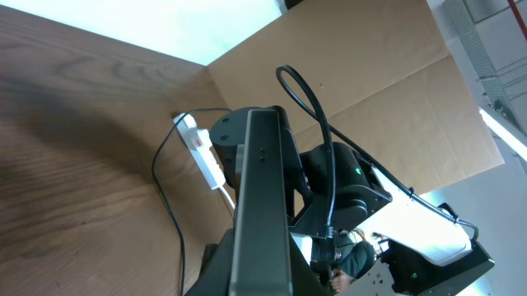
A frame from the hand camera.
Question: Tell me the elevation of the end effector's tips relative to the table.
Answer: 30.0 cm

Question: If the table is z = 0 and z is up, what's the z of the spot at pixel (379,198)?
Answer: 34.8 cm

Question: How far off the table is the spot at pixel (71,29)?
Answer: 0.0 cm

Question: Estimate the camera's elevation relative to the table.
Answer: 34.1 cm

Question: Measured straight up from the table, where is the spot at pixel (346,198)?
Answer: 32.1 cm

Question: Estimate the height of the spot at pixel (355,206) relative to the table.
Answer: 32.5 cm

